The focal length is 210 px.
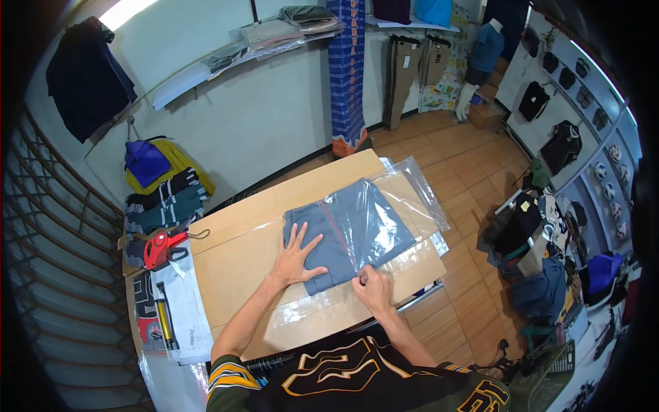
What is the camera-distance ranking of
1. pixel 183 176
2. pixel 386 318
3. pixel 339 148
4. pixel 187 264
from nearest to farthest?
pixel 386 318
pixel 187 264
pixel 183 176
pixel 339 148

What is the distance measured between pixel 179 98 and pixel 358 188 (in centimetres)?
132.4

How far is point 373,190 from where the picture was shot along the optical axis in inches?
24.54

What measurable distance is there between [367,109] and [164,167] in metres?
1.748

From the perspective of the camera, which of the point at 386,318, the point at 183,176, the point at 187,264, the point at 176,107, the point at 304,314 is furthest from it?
the point at 176,107

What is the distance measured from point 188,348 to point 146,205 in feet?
2.449

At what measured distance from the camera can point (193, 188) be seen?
869 mm

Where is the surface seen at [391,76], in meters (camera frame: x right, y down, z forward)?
(0.570, -1.157, 1.478)

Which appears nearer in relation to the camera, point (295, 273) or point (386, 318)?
point (386, 318)

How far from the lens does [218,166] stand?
156.0 centimetres

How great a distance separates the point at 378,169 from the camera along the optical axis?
0.689 m

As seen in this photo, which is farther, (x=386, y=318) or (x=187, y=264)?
(x=187, y=264)

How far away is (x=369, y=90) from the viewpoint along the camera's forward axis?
1.683 meters

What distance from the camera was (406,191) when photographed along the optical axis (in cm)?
66.3

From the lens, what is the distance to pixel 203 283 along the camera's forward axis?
0.573 m

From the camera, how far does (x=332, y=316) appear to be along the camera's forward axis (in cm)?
52.3

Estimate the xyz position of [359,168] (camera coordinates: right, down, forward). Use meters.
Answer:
(0.113, -0.144, 0.696)

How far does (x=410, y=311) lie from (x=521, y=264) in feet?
3.176

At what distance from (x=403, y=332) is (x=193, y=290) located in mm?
649

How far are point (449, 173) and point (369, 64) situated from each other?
127.8 centimetres

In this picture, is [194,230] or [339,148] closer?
[194,230]

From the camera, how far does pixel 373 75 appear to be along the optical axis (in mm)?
1633

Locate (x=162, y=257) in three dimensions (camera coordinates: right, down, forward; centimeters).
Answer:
(-58.8, 16.9, 57.9)
